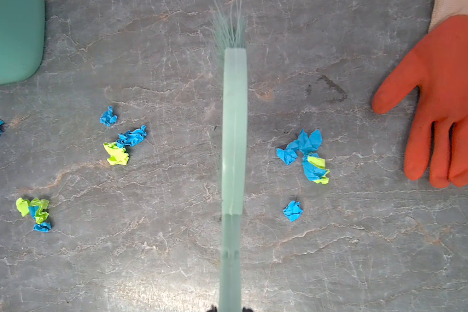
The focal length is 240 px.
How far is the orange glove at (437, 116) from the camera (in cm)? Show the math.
True size ≈ 17.2 cm
Opposite edges: (437, 187), (438, 25)
Apparent size = √((438 − 437)² + (187 − 25)²) = 162 px
Depth = focal length × true size / apparent size = 240 × 17.2 / 162 = 25.5 cm
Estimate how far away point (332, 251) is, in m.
0.29
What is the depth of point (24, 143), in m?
0.36
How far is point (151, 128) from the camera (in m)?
0.33
